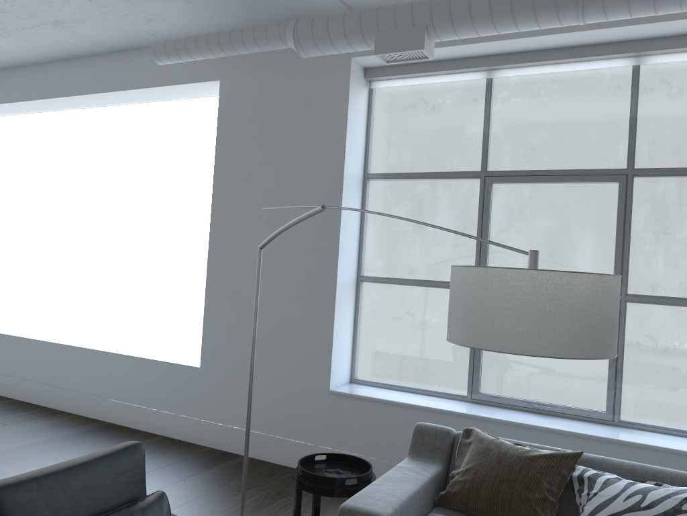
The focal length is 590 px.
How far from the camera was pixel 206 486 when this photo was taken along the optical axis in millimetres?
3790

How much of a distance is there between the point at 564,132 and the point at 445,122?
3.94 metres

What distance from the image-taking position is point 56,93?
5617 millimetres

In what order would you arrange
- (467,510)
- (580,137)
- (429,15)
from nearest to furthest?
1. (467,510)
2. (429,15)
3. (580,137)

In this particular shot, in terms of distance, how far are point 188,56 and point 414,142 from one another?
43.8 ft

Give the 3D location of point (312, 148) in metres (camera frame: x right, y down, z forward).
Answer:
(-0.23, -0.80, 4.32)

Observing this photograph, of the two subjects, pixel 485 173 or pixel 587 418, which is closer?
pixel 587 418

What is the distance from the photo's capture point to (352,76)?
4.23 m

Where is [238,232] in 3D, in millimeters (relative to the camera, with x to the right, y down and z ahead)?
(-808, -194, 4581)

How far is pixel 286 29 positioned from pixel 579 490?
2.96 meters

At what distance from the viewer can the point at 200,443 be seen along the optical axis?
4635 millimetres

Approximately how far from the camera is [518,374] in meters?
17.2

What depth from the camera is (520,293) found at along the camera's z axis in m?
1.39

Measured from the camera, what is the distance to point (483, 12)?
3.07 m

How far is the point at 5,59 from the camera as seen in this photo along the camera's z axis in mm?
5684

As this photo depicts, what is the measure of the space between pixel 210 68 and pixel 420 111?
1334 centimetres

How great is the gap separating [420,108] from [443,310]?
5935 mm

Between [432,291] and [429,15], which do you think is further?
[432,291]

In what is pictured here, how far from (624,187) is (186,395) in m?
3.52

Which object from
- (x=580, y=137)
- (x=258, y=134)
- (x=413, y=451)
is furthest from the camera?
(x=580, y=137)

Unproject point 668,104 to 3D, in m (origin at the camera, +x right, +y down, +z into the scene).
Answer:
(10.37, -4.89, 18.98)

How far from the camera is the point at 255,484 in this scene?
3.89 m

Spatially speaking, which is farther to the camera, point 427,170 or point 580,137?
point 580,137
